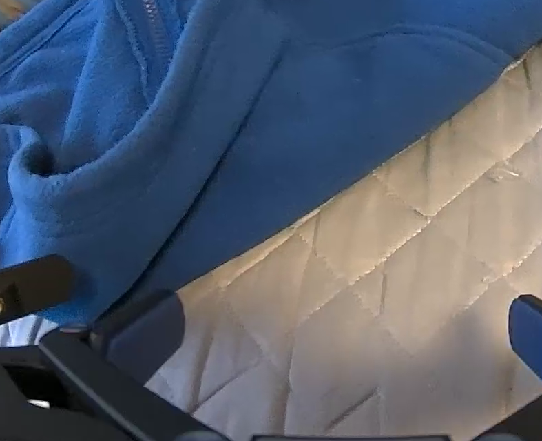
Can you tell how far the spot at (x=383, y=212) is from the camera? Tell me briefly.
Its depth is about 236 mm.
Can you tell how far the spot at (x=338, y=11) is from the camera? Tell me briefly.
Its depth is about 268 mm.
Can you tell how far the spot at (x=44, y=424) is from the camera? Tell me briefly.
Its depth is about 62 mm.
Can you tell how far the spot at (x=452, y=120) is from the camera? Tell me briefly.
Its depth is about 251 mm.
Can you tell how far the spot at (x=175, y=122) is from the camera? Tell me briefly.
Its depth is about 194 mm.
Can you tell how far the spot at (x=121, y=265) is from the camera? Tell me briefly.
Its depth is about 223 mm.
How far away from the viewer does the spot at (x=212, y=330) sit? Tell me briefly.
Looks like 238 mm.
